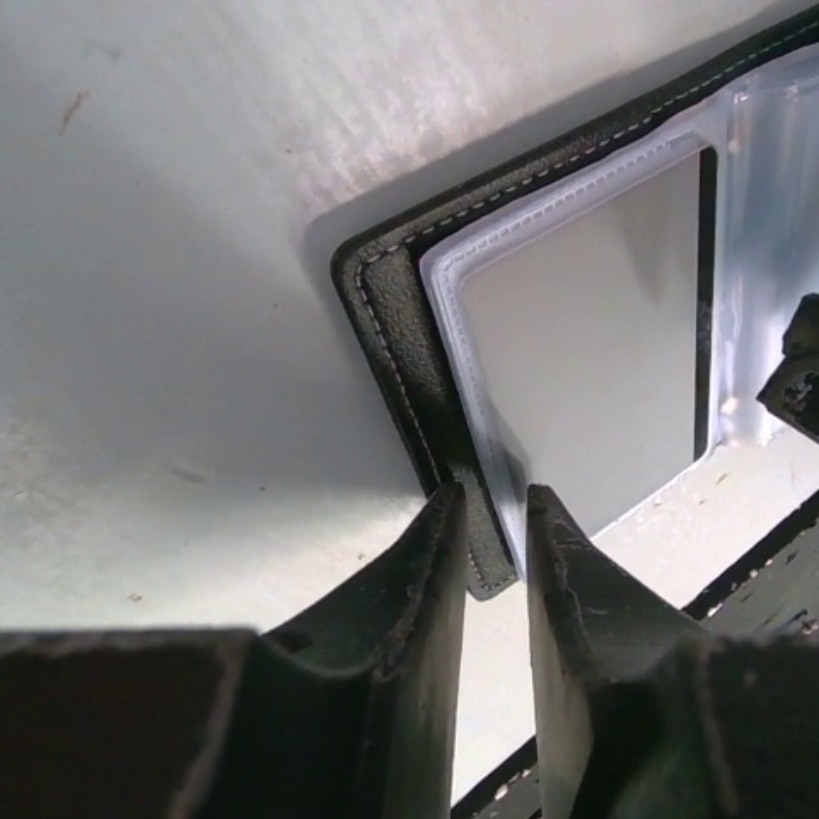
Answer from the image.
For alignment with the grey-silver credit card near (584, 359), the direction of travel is right.
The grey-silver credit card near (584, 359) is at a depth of 6 inches.
